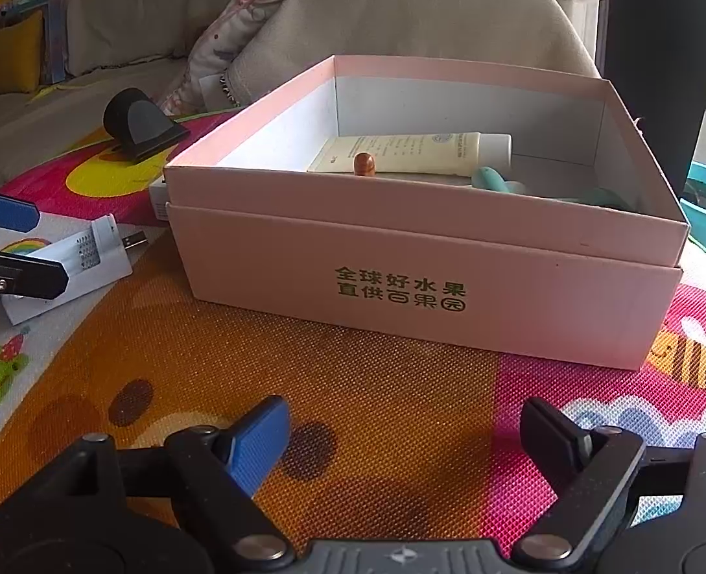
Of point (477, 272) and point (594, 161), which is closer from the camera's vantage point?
point (477, 272)

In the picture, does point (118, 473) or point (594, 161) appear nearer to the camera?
point (118, 473)

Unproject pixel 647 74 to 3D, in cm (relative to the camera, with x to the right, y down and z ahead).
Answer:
(56.5, -42.3, 75.2)

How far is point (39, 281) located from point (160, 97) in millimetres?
629

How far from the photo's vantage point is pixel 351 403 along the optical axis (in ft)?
0.564

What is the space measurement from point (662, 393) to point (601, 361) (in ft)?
0.097

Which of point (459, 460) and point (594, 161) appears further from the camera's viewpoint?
point (594, 161)

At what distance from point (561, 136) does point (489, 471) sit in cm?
24.9

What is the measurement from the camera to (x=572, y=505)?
0.062 meters

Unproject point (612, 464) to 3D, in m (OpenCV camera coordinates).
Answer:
(0.045, 0.032, 0.073)

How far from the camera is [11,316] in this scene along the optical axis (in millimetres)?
214

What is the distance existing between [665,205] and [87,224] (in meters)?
0.328

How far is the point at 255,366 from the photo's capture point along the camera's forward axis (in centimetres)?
18.8

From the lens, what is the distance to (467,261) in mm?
161

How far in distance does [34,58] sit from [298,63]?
1334 millimetres

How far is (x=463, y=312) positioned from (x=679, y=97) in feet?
3.079

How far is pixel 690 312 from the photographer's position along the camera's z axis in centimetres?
19.2

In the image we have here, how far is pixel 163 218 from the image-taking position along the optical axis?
28.1cm

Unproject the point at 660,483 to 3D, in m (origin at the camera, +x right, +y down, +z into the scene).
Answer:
(0.059, 0.039, 0.074)

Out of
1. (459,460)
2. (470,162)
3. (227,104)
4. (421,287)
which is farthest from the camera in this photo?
(227,104)

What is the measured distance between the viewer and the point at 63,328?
0.213m

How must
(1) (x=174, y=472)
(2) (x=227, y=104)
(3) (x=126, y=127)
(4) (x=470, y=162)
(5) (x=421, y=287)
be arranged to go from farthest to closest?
(2) (x=227, y=104) > (3) (x=126, y=127) > (4) (x=470, y=162) > (5) (x=421, y=287) > (1) (x=174, y=472)

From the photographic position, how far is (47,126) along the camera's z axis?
2.585 feet
